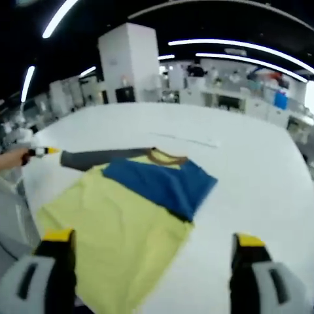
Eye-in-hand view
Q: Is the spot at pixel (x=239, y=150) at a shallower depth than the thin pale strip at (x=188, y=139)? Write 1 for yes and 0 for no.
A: 1
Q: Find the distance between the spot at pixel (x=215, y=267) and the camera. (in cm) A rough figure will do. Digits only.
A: 16
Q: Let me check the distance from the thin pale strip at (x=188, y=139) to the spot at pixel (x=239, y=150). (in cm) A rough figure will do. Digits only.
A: 21
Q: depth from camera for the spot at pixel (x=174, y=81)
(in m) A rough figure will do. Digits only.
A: 2.27
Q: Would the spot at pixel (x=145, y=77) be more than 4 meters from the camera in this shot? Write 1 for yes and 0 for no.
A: 0
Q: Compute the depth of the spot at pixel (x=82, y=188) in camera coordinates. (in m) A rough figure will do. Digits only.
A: 0.34
